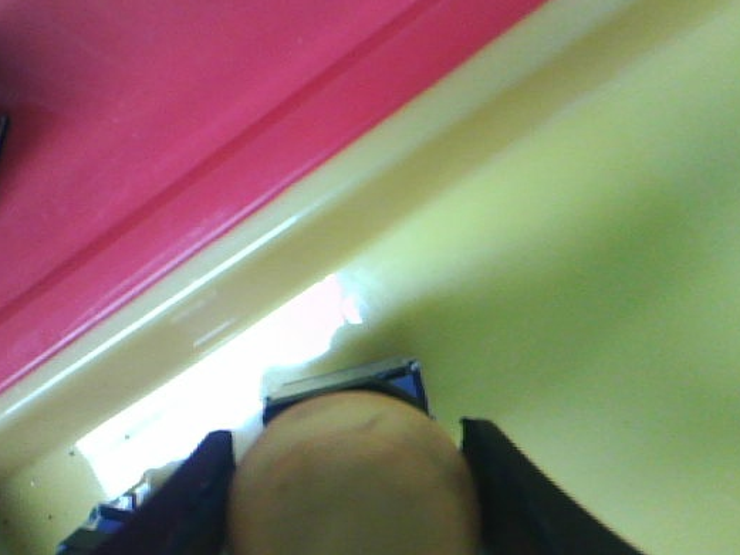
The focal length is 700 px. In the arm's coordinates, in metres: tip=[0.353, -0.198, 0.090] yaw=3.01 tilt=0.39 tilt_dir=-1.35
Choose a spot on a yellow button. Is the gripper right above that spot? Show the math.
Yellow button: at (357, 528)
Going straight down, the gripper lands at: (361, 482)
Offset right in the picture ≈ 0.003 m
Offset up in the picture ≈ 0.000 m
Picture right, in the arm's axes = (cos(yaw), sin(yaw)) = (cos(3.01), sin(3.01)) = (-0.991, 0.131)
Picture up, in the arm's axes = (-sin(yaw), cos(yaw)) = (-0.131, -0.991)
Move = offset right × picture right + offset up × picture up = 0.003 × (-0.991, 0.131) + 0.000 × (-0.131, -0.991) = (-0.003, 0.000) m
Target = tip + move = (0.353, -0.198) + (-0.003, 0.000) = (0.350, -0.198) m
Length of the move = √((-0.003)² + 0.000²) = 0.003 m
Lined up (within 0.02 m)? 0.003 < 0.02, so yes
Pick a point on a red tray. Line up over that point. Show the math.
Red tray: at (176, 108)
Going straight down, the gripper lands at: (361, 482)
Offset right in the picture ≈ -0.057 m
Offset up in the picture ≈ 0.083 m
Picture right, in the arm's axes = (cos(yaw), sin(yaw)) = (cos(3.01), sin(3.01)) = (-0.991, 0.131)
Picture up, in the arm's axes = (-sin(yaw), cos(yaw)) = (-0.131, -0.991)
Move = offset right × picture right + offset up × picture up = -0.057 × (-0.991, 0.131) + 0.083 × (-0.131, -0.991) = (0.046, -0.090) m
Target = tip + move = (0.353, -0.198) + (0.046, -0.090) = (0.399, -0.288) m
Length of the move = √(0.046² + (-0.090)²) = 0.101 m
Lined up before moving (within 0.02 m)? 0.101 ≥ 0.02, so no
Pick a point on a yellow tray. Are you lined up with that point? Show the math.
Yellow tray: at (632, 249)
Going straight down, the gripper lands at: (361, 482)
Offset right in the picture ≈ 0.061 m
Offset up in the picture ≈ 0.041 m
Picture right, in the arm's axes = (cos(yaw), sin(yaw)) = (cos(3.01), sin(3.01)) = (-0.991, 0.131)
Picture up, in the arm's axes = (-sin(yaw), cos(yaw)) = (-0.131, -0.991)
Move = offset right × picture right + offset up × picture up = 0.061 × (-0.991, 0.131) + 0.041 × (-0.131, -0.991) = (-0.066, -0.033) m
Target = tip + move = (0.353, -0.198) + (-0.066, -0.033) = (0.287, -0.231) m
Length of the move = √((-0.066)² + (-0.033)²) = 0.074 m
Lined up (within 0.02 m)? 0.074 ≥ 0.02, so no
